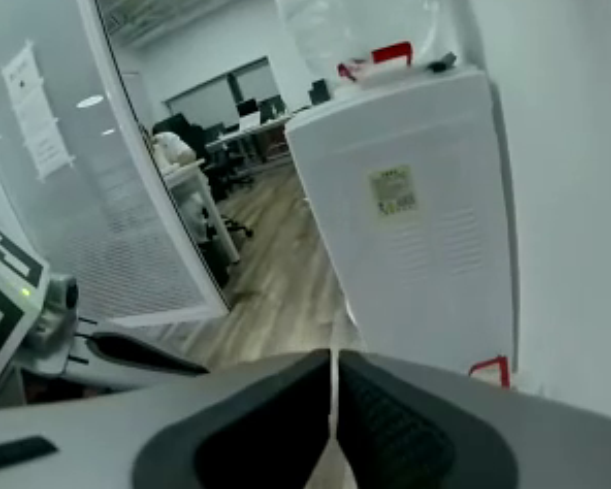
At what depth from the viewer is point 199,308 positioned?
169.8cm

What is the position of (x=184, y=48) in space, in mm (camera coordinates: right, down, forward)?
(-1692, -2579, 3592)

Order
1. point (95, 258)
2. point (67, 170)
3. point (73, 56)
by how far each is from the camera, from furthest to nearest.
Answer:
point (95, 258) > point (67, 170) > point (73, 56)

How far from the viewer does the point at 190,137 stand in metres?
2.528

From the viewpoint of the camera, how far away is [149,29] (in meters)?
3.523

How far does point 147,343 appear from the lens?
237 millimetres

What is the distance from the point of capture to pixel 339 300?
1.441 meters

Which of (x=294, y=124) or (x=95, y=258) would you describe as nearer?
(x=294, y=124)

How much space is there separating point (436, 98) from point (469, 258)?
246 mm

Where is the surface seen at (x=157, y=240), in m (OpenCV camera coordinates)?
(-0.751, -0.009, 1.533)

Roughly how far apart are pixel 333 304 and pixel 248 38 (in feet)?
11.760

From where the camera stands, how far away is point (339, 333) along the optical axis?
1247 mm

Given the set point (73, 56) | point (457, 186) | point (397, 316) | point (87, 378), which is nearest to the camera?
point (87, 378)

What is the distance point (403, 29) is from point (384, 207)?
9.70 inches

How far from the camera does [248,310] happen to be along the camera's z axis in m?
1.641

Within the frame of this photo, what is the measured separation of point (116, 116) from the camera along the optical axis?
1.241m

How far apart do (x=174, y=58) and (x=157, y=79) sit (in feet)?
1.314

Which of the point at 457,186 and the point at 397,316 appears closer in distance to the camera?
the point at 457,186

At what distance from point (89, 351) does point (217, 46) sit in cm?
436.0

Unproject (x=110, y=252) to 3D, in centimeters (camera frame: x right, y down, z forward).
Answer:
(-110.7, 6.8, 165.3)

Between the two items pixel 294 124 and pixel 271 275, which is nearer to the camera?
pixel 294 124

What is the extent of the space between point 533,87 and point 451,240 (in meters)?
0.246

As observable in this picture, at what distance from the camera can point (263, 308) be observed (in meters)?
1.608
